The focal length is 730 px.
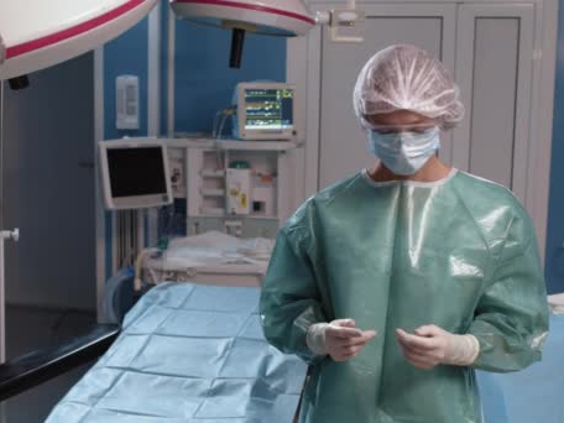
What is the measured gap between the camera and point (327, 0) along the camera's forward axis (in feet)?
13.5

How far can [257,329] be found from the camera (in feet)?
8.16

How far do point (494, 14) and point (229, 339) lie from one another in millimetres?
2631

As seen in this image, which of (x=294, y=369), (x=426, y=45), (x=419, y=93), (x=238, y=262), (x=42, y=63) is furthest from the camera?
(x=426, y=45)

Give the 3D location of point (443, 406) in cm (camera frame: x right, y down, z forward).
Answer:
(30, 37, 138)

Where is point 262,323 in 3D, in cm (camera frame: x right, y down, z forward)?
(-4, 23, 150)

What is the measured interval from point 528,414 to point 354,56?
2.28m

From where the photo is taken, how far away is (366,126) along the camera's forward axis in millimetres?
1393

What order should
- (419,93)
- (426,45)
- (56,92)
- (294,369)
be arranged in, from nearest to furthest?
1. (419,93)
2. (294,369)
3. (426,45)
4. (56,92)

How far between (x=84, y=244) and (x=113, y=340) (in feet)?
9.51

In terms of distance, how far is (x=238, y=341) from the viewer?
7.75ft

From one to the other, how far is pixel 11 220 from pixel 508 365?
4512mm

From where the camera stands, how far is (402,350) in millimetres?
1334

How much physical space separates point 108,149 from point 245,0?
6.56ft

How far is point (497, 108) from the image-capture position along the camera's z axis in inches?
163

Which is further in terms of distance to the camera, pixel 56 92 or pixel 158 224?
pixel 56 92

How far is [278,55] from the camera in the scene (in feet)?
13.6

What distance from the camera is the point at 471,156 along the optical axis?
419 cm

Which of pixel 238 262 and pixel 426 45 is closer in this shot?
pixel 238 262

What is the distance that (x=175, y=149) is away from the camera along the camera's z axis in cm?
387

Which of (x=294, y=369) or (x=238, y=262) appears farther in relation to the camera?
(x=238, y=262)

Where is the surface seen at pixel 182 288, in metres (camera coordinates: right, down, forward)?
(-0.40, 0.31, 2.90)

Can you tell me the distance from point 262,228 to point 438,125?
254 centimetres
